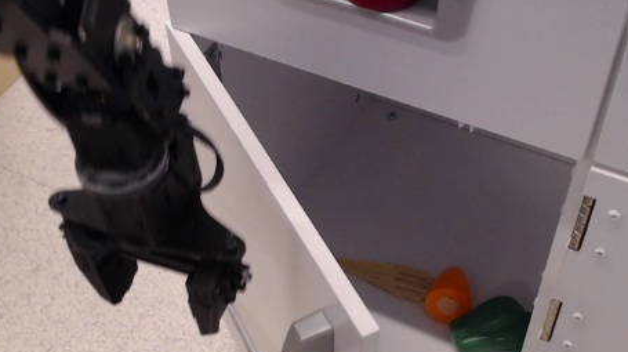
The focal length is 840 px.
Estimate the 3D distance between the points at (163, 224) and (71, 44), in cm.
12.9
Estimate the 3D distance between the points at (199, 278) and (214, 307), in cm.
2.0
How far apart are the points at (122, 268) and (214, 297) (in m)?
0.072
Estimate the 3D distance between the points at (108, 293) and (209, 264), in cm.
7.7
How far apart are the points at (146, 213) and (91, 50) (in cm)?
10.0
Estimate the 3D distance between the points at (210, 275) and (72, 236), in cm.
7.4
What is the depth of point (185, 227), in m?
0.389
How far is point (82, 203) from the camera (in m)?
0.403
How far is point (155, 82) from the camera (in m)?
0.330
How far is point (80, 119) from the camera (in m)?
0.328
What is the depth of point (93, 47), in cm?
28.4
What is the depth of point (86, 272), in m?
0.423
